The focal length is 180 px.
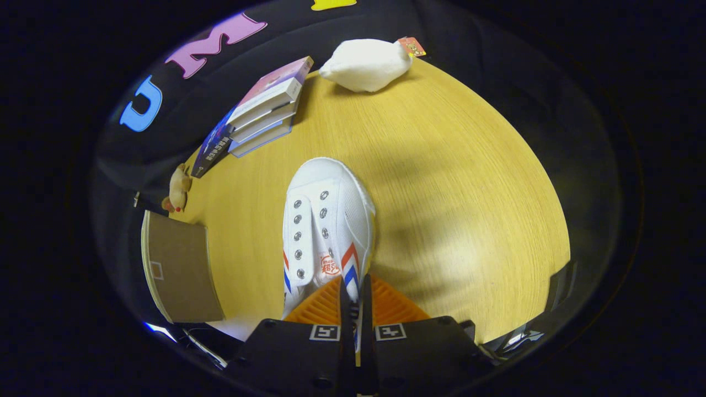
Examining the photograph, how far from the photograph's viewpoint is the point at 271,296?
216 mm

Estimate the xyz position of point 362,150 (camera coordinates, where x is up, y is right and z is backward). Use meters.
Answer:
(0.088, 0.006, -0.242)

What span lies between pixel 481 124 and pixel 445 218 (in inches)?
6.79

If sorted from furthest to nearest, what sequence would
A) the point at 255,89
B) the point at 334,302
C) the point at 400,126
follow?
the point at 255,89, the point at 400,126, the point at 334,302

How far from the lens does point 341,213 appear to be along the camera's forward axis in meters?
0.15

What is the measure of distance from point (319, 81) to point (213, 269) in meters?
0.60

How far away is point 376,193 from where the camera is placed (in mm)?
213

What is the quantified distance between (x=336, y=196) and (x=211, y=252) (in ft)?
1.21

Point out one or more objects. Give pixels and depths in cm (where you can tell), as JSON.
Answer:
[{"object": "yellow wooden table", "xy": [452, 182], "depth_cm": 18.5}, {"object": "small tan plush toy", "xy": [177, 187]}, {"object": "white canvas shoe", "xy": [325, 220], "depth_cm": 15.2}, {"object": "storage box", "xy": [179, 270]}]

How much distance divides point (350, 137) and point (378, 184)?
10.4cm

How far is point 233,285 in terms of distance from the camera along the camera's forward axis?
0.25 m

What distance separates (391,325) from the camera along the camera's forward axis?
6.7 cm

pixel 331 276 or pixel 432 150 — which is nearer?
pixel 331 276

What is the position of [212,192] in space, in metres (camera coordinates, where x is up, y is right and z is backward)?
(0.039, -0.382, -0.365)

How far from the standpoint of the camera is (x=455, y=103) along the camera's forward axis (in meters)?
0.21

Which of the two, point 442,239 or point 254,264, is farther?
point 254,264

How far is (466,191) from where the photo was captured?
0.18 metres

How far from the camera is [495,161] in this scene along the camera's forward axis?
0.17 meters
